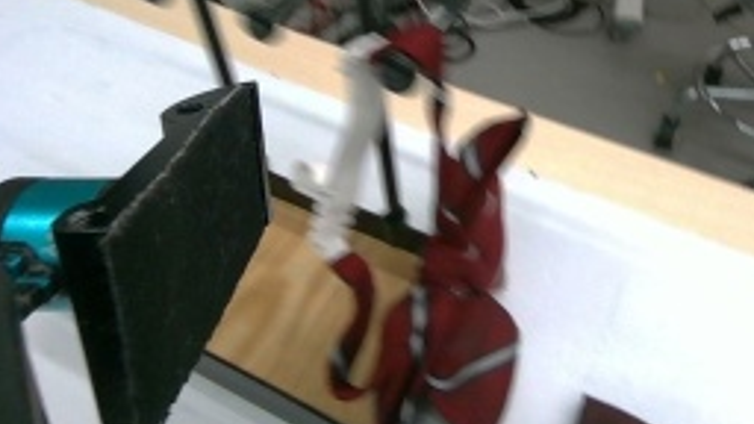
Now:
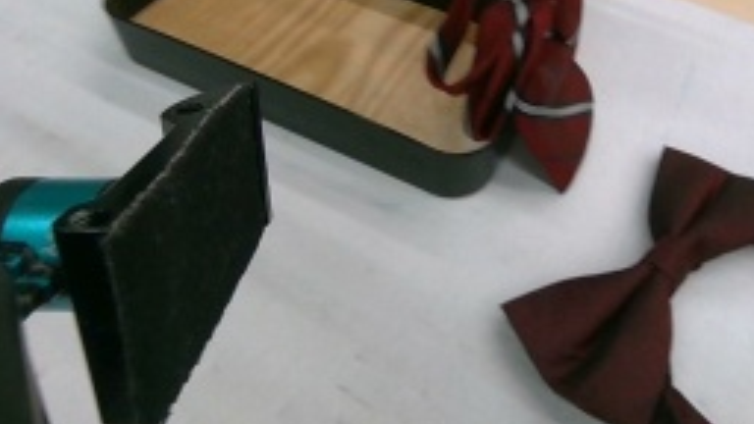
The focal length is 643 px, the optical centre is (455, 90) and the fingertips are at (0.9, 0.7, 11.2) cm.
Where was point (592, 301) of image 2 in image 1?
out of view
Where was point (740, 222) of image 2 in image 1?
out of view
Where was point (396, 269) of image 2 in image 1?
out of view
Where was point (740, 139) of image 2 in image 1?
[662, 377]
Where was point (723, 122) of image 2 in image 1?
[646, 356]
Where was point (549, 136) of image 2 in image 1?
[465, 403]
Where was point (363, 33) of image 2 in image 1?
[300, 269]
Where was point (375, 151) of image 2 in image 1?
[298, 419]
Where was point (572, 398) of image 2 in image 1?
out of view
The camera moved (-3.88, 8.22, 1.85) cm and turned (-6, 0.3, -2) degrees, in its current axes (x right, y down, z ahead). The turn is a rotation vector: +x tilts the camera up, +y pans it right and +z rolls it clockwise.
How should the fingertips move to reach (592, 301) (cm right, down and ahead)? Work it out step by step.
Same point in image 1: out of view, so can't triangulate
Depth ≈ 22.0 cm
Right of the camera = (x − centre x) × depth ÷ focal length = (592 − 455) × 22.0 ÷ 643 = 4.7 cm
Down from the camera = (y − centre y) × depth ÷ focal length = (301 − 90) × 22.0 ÷ 643 = 7.2 cm
Offset = (right, down, depth) − fingertips = (4.7, 7.2, 22.0) − (0.9, 0.7, 11.2) = (3.8, 6.5, 10.8) cm
Between the fingers? no
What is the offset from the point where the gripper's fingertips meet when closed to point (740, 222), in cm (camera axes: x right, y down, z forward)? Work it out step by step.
Same point in image 1: out of view, so can't triangulate
Depth ≈ 24.0 cm
Right of the camera = (x − centre x) × depth ÷ focal length = (740 − 455) × 24.0 ÷ 643 = 10.6 cm
Down from the camera = (y − centre y) × depth ÷ focal length = (222 − 90) × 24.0 ÷ 643 = 4.9 cm
Offset = (right, down, depth) − fingertips = (10.6, 4.9, 24.0) − (0.9, 0.7, 11.2) = (9.7, 4.2, 12.8) cm
Between the fingers? no
